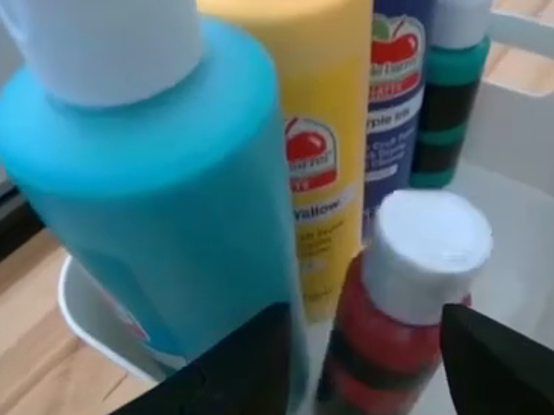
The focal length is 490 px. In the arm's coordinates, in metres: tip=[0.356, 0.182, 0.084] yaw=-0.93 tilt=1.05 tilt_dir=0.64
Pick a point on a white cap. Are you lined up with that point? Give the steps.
White cap: pixel (432, 243)
Spot straight below the gripper: (367, 358)
Error right in the image ≈ 0.013 m
Error up in the image ≈ 0.012 m
Image right, in the arm's axes = (cos(yaw), sin(yaw)) = (cos(-0.93), sin(-0.93)) = (0.598, -0.802)
Image up, in the arm's axes = (-sin(yaw), cos(yaw)) = (0.802, 0.598)
Move = error right × image right + error up × image up = 0.013 × (0.598, -0.802) + 0.012 × (0.802, 0.598) = (0.017, -0.003) m
Goal = tip + move = (0.356, 0.182) + (0.017, -0.003) = (0.373, 0.179) m
Distance to move = √(0.017² + (-0.003)²) = 0.017 m
Lined up (within 0.02 m)? 0.017 < 0.02, so yes
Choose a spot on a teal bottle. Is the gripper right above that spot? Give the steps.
Teal bottle: pixel (162, 194)
Spot straight below the gripper: (367, 358)
Error right in the image ≈ -0.032 m
Error up in the image ≈ -0.005 m (measured parallel to the ground, though from here the point appears above the landing spot)
Image right, in the arm's axes = (cos(yaw), sin(yaw)) = (cos(-0.93), sin(-0.93)) = (0.598, -0.802)
Image up, in the arm's axes = (-sin(yaw), cos(yaw)) = (0.802, 0.598)
Move = error right × image right + error up × image up = -0.032 × (0.598, -0.802) + (-0.005) × (0.802, 0.598) = (-0.023, 0.023) m
Goal = tip + move = (0.356, 0.182) + (-0.023, 0.023) = (0.333, 0.205) m
Distance to move = √((-0.023)² + 0.023²) = 0.033 m
Lined up (within 0.02 m)? 0.033 ≥ 0.02, so no
